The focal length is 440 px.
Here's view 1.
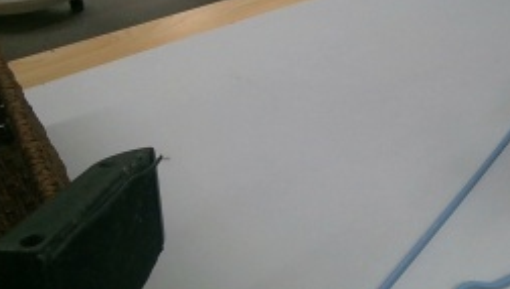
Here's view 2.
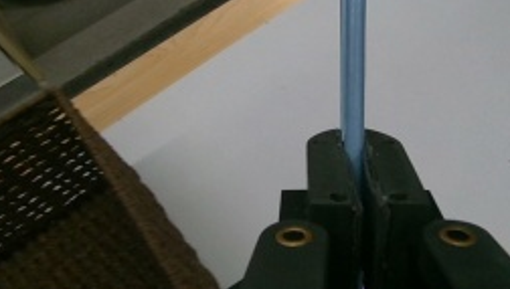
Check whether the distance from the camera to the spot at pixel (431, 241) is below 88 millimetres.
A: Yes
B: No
A
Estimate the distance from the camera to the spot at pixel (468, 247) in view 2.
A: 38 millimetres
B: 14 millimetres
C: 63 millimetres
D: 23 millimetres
C
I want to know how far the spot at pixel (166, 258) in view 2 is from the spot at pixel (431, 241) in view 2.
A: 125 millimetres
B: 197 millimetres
B
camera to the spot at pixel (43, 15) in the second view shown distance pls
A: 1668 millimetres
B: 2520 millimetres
A
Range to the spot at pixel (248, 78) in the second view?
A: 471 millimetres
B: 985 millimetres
A
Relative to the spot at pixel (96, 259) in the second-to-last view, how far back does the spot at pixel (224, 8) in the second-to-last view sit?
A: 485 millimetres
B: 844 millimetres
A
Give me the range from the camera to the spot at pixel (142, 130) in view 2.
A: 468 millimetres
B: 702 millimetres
A
